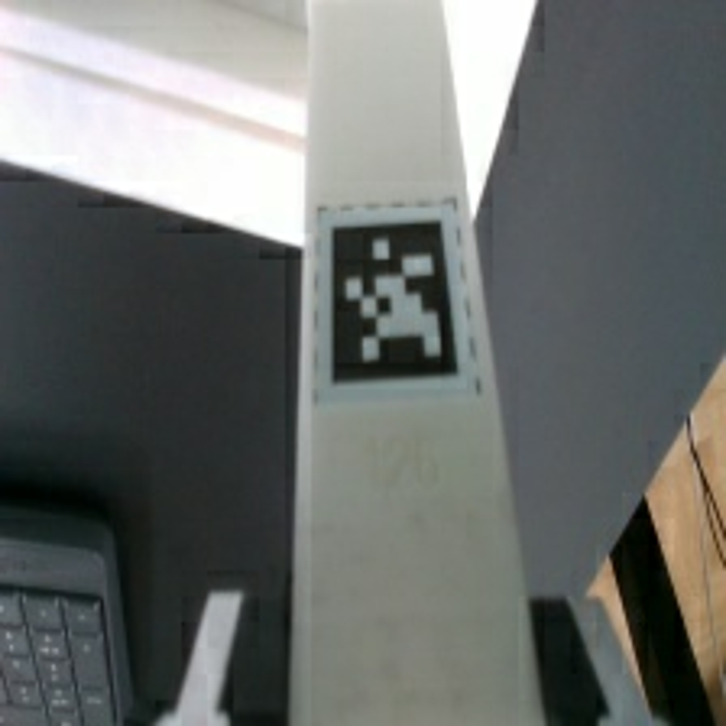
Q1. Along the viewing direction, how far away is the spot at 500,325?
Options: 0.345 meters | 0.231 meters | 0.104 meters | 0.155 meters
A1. 0.231 meters

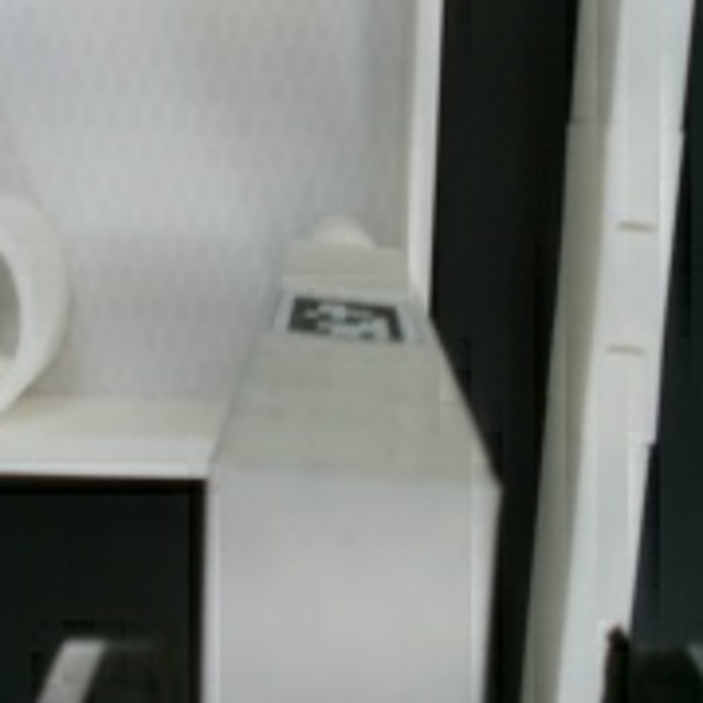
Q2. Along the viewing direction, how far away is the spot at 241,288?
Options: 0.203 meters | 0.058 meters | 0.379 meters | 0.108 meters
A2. 0.203 meters

